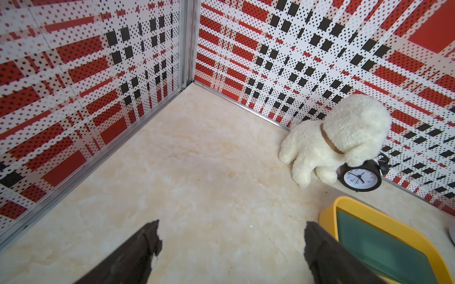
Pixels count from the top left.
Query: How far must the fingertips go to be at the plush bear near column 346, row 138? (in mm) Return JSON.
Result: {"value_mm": 318}
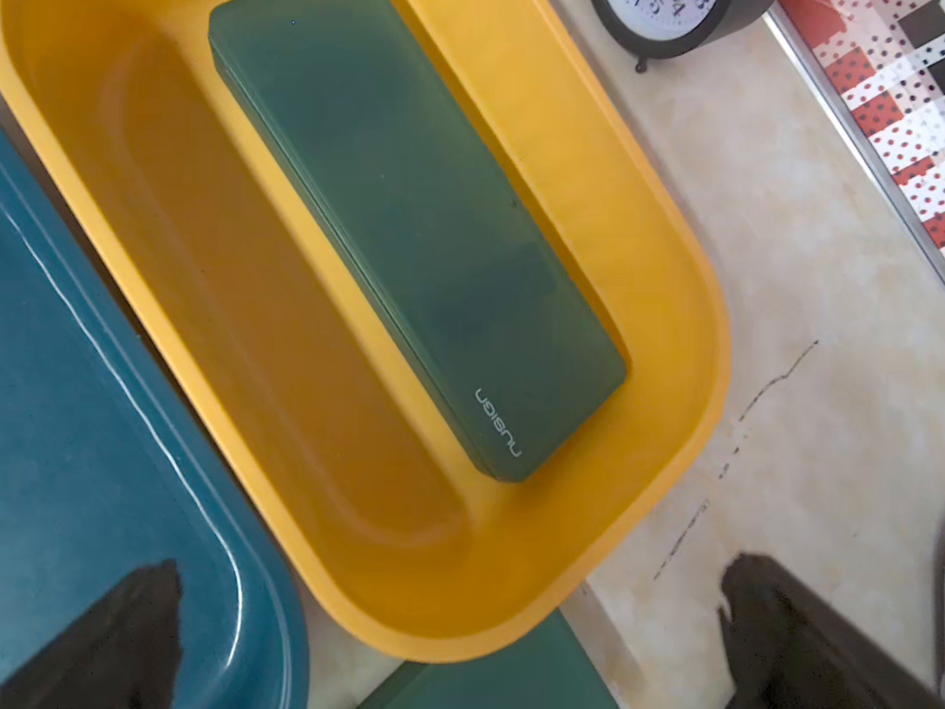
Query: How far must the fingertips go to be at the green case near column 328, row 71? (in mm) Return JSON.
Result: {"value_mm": 185}
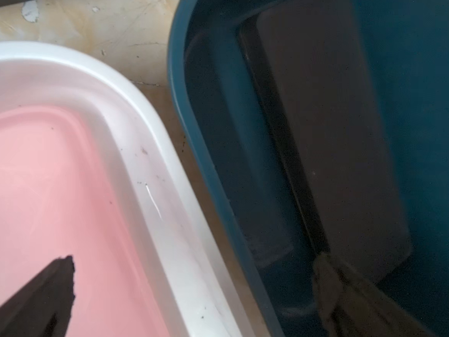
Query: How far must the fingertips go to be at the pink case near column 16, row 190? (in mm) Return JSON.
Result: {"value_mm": 94}
